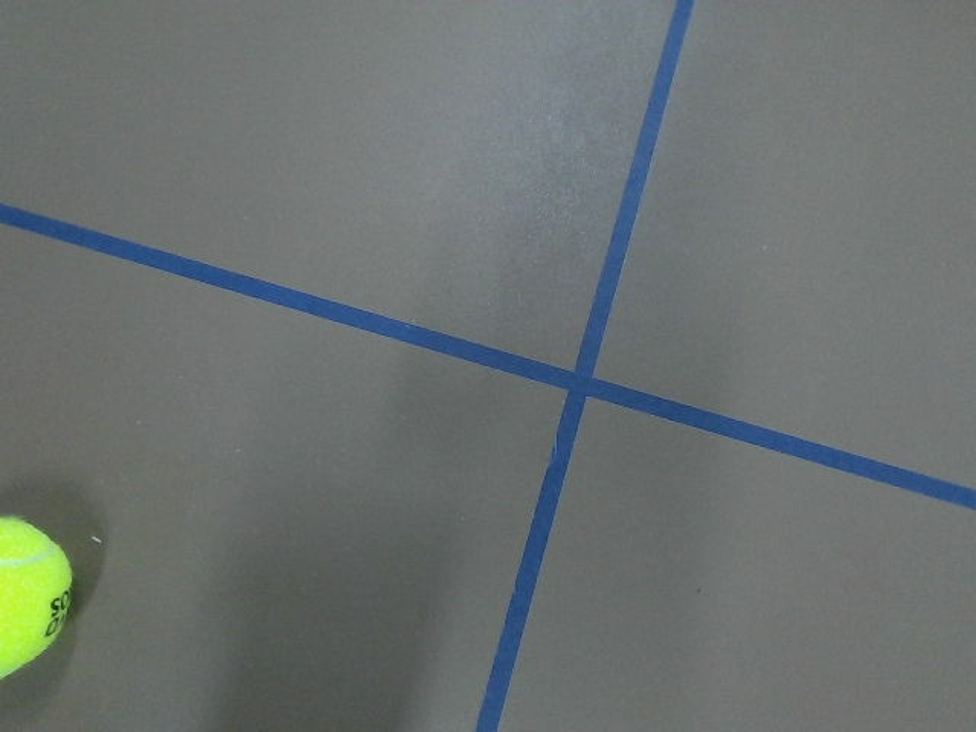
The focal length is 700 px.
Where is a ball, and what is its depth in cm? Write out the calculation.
Pixel: (35, 571)
Opposite edges: (35, 528), (35, 656)
Apparent size = 656 − 528 = 128 px
Actual size ≈ 5.4 cm
Distance = focal length × actual size ÷ apparent size = 700 × 5.4 ÷ 128 = 29.5 cm
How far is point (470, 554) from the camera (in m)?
0.350
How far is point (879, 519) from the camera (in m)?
0.363
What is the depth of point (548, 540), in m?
0.353
